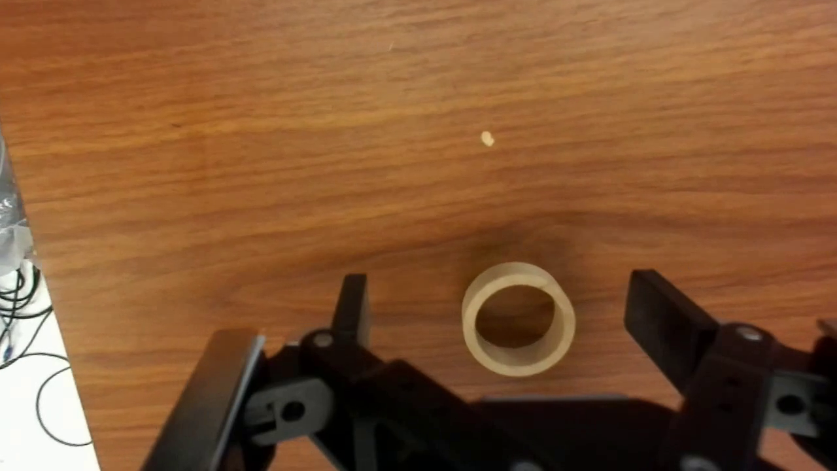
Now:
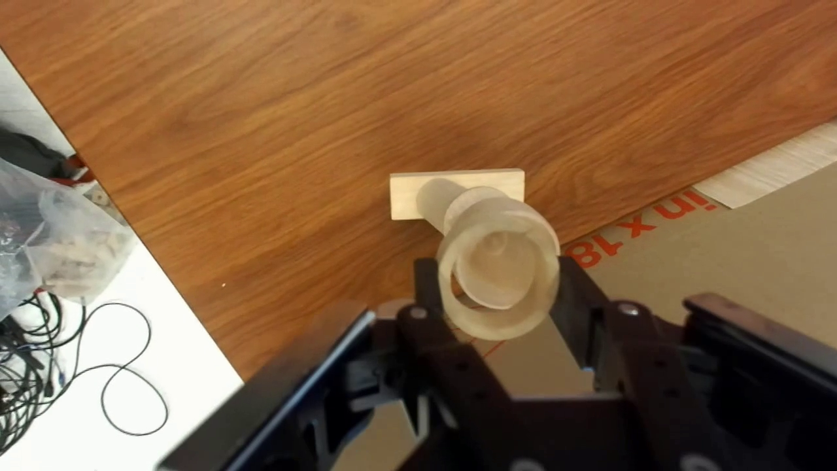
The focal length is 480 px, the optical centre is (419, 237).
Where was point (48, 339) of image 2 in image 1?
[12, 307]
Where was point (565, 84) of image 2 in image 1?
out of view
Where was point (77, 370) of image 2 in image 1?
[27, 350]
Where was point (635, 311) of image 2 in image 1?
on the gripper
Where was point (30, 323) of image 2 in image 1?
[2, 284]
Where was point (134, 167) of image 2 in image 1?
[113, 332]
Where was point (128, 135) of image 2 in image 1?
[123, 285]
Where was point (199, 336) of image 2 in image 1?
hidden
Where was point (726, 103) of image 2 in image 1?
out of view
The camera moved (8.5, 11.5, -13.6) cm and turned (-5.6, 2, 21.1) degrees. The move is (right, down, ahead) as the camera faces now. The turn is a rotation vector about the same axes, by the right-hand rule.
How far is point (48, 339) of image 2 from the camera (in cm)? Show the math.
Match in image 1: (12, 307)
Lens distortion: small
With the camera's turn undone = (12, 307) rotated by (5.6, -2, -21.1) degrees = (38, 407)
Parallax in y = 407 - 339 = 68 px
Pixels from centre = 407 - 237 = 170 px
Depth = (focal length * move down - pixels from centre * move ahead) / parallax = (480 * 11.5 - 170 * (-13.6)) / 68 = (5520 - (-2312)) / 68 = 7832 / 68 = 115.2 cm
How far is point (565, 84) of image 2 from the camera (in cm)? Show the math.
Match in image 1: out of view, so can't triangulate
Estimated depth ~ 34.3 cm
